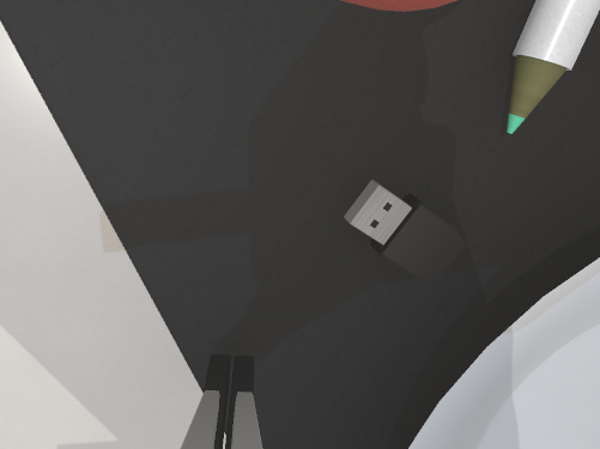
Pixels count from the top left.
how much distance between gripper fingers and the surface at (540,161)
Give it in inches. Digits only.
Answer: 3.9
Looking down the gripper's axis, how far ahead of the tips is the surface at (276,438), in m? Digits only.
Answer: 0.013
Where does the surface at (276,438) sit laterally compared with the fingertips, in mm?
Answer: 12 right
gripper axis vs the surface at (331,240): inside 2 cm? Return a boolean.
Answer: false
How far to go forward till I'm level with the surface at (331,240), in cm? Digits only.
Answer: 0.6
